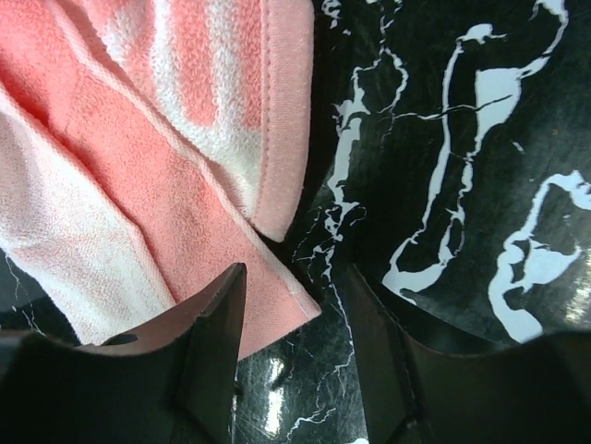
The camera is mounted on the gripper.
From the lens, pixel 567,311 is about 13.1 cm away.
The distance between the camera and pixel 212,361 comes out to 9.2 cm.
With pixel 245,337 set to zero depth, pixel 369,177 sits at -4.6 cm.
